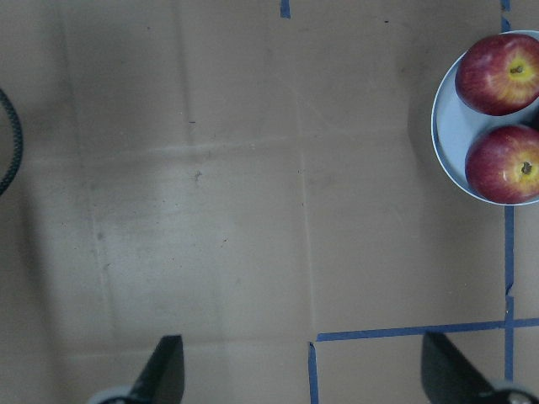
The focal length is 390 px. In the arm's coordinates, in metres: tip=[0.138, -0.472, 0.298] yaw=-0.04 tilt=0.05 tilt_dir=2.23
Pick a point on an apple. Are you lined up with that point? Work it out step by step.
Apple: at (497, 80)
Going straight down, the gripper lands at: (291, 235)
Gap right in the picture ~ 0.192 m
Gap up in the picture ~ 0.154 m
Picture right, in the arm's axes = (cos(yaw), sin(yaw)) = (cos(-0.04), sin(-0.04)) = (0.999, -0.040)
Picture up, in the arm's axes = (-sin(yaw), cos(yaw)) = (0.040, 0.999)
Move = gap right * picture right + gap up * picture up = 0.192 * (0.999, -0.040) + 0.154 * (0.040, 0.999) = (0.198, 0.146) m
Target = tip + move = (0.138, -0.472) + (0.198, 0.146) = (0.336, -0.326) m
Distance to move = sqrt(0.198**2 + 0.146**2) = 0.246 m
Lined up (within 0.02 m)? 0.246 >= 0.02, so no
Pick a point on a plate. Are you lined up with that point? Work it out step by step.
Plate: at (457, 125)
Going straight down, the gripper lands at: (291, 235)
Gap right in the picture ~ 0.184 m
Gap up in the picture ~ 0.120 m
Picture right, in the arm's axes = (cos(yaw), sin(yaw)) = (cos(-0.04), sin(-0.04)) = (0.999, -0.040)
Picture up, in the arm's axes = (-sin(yaw), cos(yaw)) = (0.040, 0.999)
Move = gap right * picture right + gap up * picture up = 0.184 * (0.999, -0.040) + 0.120 * (0.040, 0.999) = (0.189, 0.113) m
Target = tip + move = (0.138, -0.472) + (0.189, 0.113) = (0.327, -0.359) m
Distance to move = sqrt(0.189**2 + 0.113**2) = 0.220 m
Lined up (within 0.02 m)? 0.220 >= 0.02, so no
